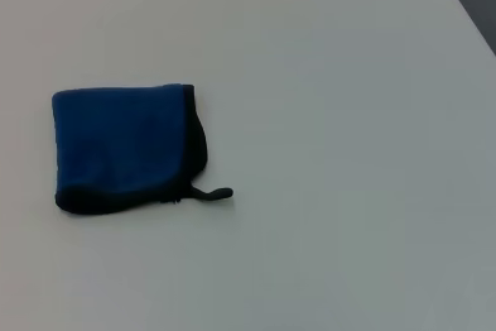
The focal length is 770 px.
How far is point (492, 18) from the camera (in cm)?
91.3
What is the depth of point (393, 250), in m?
0.560
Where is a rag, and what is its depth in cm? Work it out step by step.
Pixel: (123, 148)
Edges: (57, 153), (206, 145)
Size in pixels = √((206 − 57)² + (153 − 145)²) = 149 px
Physical size ≈ 11.1 cm
Distance from the camera = focal length × physical size ÷ size in pixels = 770 × 11.1 ÷ 149 = 57.4 cm
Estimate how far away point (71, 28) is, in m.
0.678
